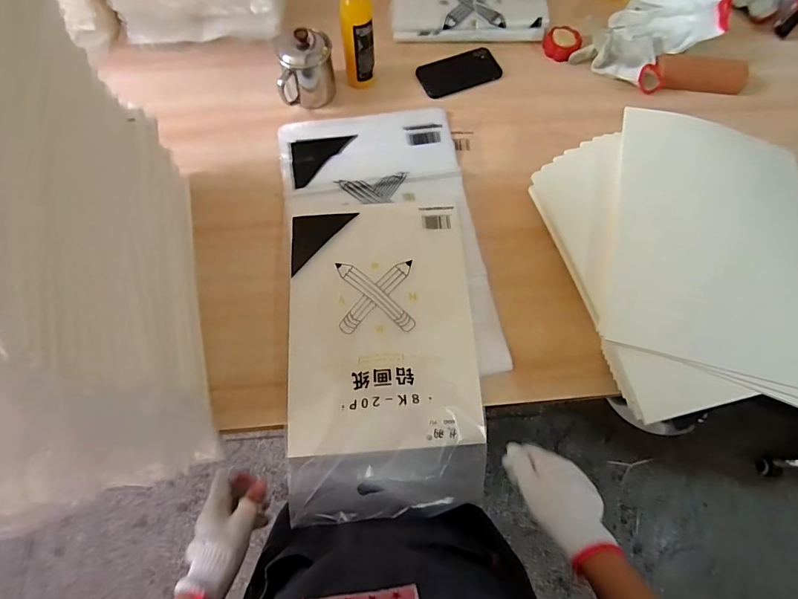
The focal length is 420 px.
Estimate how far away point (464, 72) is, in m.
0.763
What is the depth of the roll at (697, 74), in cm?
76.9
